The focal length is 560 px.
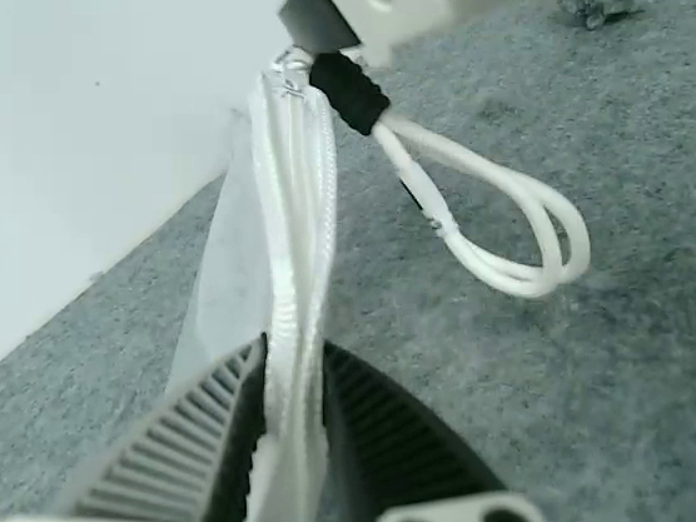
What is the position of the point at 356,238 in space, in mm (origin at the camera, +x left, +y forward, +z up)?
(-5, 334, 13)

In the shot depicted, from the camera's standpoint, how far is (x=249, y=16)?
0.461 meters

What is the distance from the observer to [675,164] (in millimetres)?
289

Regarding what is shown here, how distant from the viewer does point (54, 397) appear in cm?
34.9

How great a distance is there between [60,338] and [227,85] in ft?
0.778

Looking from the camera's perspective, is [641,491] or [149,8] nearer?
[641,491]

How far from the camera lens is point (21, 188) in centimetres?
38.9

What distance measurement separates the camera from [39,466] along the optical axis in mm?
315

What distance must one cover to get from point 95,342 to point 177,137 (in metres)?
0.176

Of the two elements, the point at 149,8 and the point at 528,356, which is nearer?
the point at 528,356

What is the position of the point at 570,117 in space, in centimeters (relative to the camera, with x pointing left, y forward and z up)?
(-13.2, 34.1, 8.6)

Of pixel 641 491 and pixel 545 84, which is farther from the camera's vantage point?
pixel 545 84

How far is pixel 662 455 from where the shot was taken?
8.06 inches

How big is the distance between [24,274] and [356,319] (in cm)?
26.9

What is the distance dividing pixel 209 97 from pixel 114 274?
0.162 meters

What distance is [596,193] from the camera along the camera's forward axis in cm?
29.4

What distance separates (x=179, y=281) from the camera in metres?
0.379

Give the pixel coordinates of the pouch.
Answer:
(301, 242)
